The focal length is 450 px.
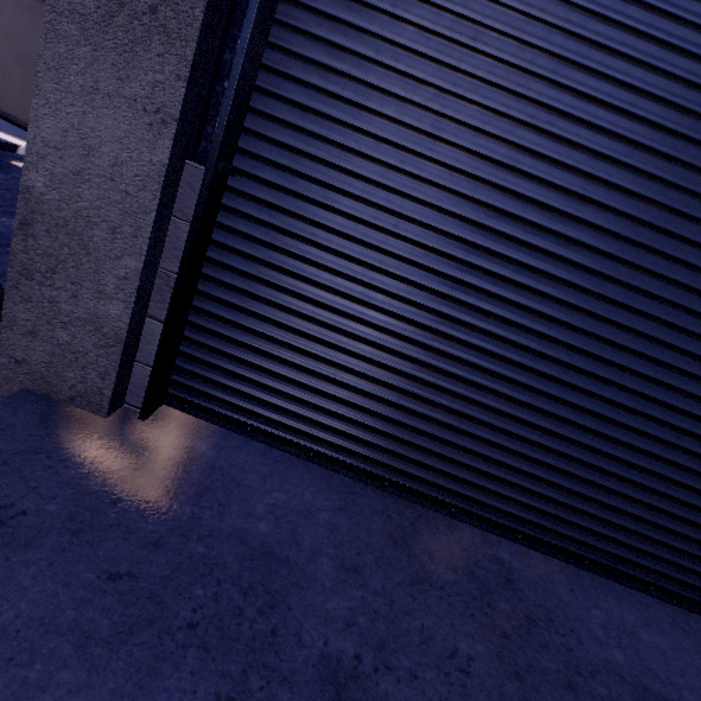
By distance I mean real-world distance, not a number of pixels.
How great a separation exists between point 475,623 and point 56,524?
1.99m

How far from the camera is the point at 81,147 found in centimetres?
209

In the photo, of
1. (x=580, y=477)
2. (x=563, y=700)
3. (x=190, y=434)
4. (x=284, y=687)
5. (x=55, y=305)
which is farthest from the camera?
(x=580, y=477)

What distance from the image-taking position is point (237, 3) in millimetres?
2064

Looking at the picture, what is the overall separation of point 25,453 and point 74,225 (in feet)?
3.77

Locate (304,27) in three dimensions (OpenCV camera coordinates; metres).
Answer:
(-0.24, -1.62, 2.24)

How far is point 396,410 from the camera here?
281cm

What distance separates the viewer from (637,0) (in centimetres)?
216

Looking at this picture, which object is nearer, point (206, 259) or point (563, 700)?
point (563, 700)

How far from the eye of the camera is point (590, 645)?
2.41 m

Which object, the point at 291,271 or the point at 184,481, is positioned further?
the point at 291,271

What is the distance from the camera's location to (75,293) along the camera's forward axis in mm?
2298

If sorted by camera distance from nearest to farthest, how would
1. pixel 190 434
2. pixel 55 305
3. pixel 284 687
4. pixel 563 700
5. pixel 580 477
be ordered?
1. pixel 284 687
2. pixel 563 700
3. pixel 55 305
4. pixel 190 434
5. pixel 580 477

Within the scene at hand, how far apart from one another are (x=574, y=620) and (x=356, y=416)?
65.5 inches

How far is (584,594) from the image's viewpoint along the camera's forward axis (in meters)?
2.82

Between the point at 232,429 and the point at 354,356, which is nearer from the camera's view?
the point at 354,356

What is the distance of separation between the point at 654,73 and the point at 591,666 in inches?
115

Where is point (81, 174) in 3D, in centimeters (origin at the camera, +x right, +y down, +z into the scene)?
(-132, -86, 212)

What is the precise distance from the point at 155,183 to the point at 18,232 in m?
0.80

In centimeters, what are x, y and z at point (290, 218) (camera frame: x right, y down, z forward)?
(-35, -74, 251)

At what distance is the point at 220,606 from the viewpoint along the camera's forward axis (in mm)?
1741

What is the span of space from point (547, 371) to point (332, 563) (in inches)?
64.3

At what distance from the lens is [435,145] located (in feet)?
7.78
